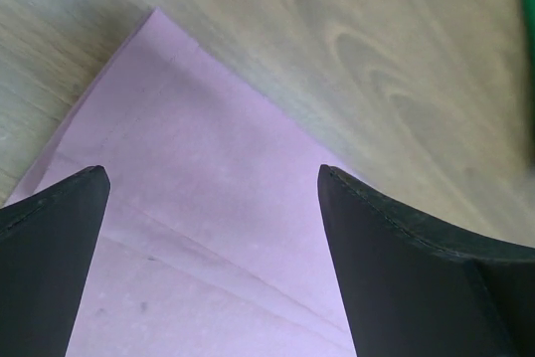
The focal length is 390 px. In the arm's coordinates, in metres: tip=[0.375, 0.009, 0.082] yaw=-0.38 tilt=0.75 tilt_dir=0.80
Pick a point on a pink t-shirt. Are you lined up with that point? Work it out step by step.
Pink t-shirt: pixel (206, 265)
Spot straight below the gripper: (178, 139)
Gap right in the image ≈ 0.016 m
Gap up in the image ≈ -0.080 m
Image right, in the arm's axes = (cos(yaw), sin(yaw)) = (cos(-0.38), sin(-0.38)) = (0.929, -0.371)
Image up, in the arm's axes = (-sin(yaw), cos(yaw)) = (0.371, 0.929)
Move = gap right × image right + gap up × image up = 0.016 × (0.929, -0.371) + (-0.080) × (0.371, 0.929) = (-0.015, -0.080) m
Goal = tip + move = (0.375, 0.009) + (-0.015, -0.080) = (0.360, -0.071) m
Distance to move = √((-0.015)² + (-0.080)²) = 0.081 m
Lined up (within 0.02 m)? 0.081 ≥ 0.02, so no
